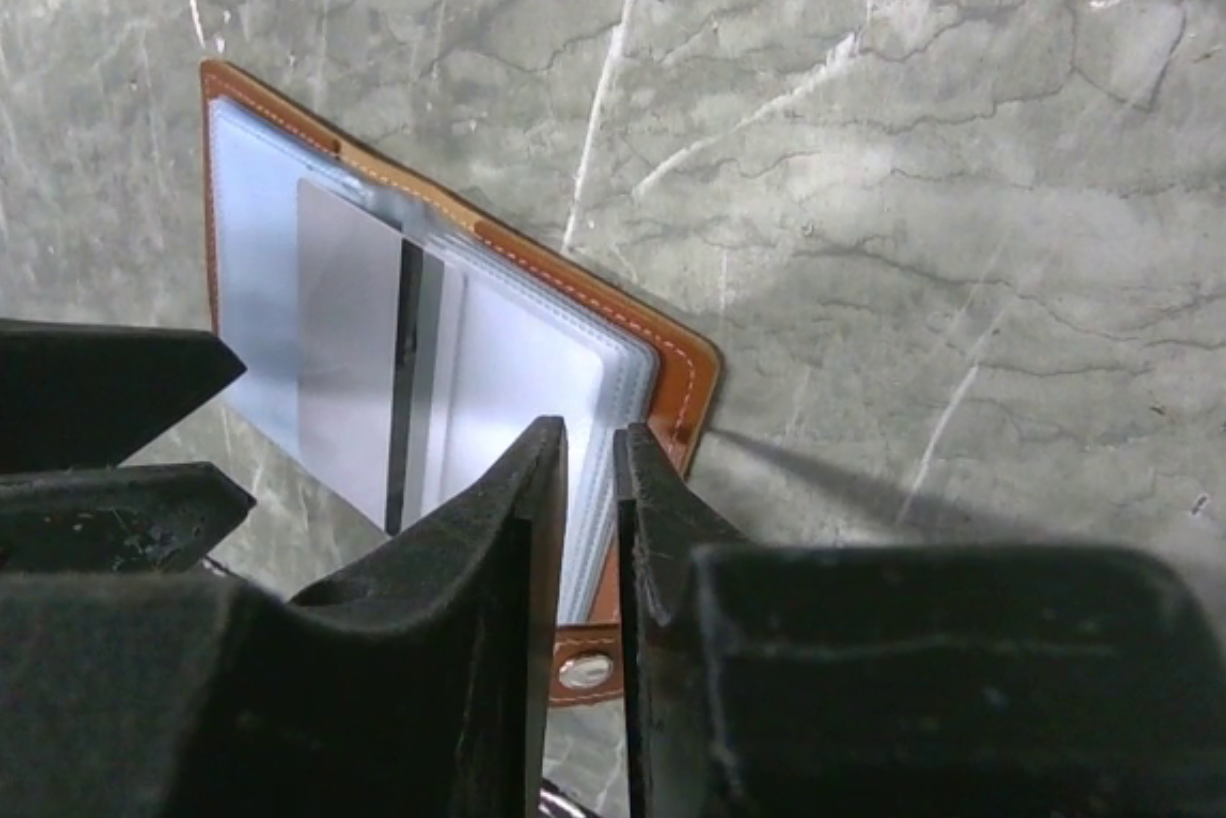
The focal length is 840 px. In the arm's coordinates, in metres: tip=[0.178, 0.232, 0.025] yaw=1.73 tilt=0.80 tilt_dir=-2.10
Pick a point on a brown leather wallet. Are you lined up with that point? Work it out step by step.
Brown leather wallet: pixel (671, 413)
Spot straight below the gripper: (633, 411)
Error right in the picture ≈ 0.006 m
Error up in the picture ≈ -0.001 m
Picture right, in the arm's axes = (cos(yaw), sin(yaw)) = (cos(1.73), sin(1.73)) = (-0.159, 0.987)
Picture up, in the arm's axes = (-sin(yaw), cos(yaw)) = (-0.987, -0.159)
Move = error right × picture right + error up × picture up = 0.006 × (-0.159, 0.987) + (-0.001) × (-0.987, -0.159) = (0.000, 0.006) m
New position = tip + move = (0.178, 0.232) + (0.000, 0.006) = (0.178, 0.238) m
Distance to move = √(0.000² + 0.006²) = 0.006 m
Lined up (within 0.02 m)? 0.006 < 0.02, so yes
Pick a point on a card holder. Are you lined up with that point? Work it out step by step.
Card holder: pixel (400, 327)
Spot straight below the gripper: (633, 411)
Error right in the picture ≈ -0.061 m
Error up in the picture ≈ 0.002 m
Picture right, in the arm's axes = (cos(yaw), sin(yaw)) = (cos(1.73), sin(1.73)) = (-0.159, 0.987)
Picture up, in the arm's axes = (-sin(yaw), cos(yaw)) = (-0.987, -0.159)
Move = error right × picture right + error up × picture up = -0.061 × (-0.159, 0.987) + 0.002 × (-0.987, -0.159) = (0.008, -0.061) m
New position = tip + move = (0.178, 0.232) + (0.008, -0.061) = (0.186, 0.171) m
Distance to move = √(0.008² + (-0.061)²) = 0.062 m
Lined up (within 0.02 m)? 0.062 ≥ 0.02, so no
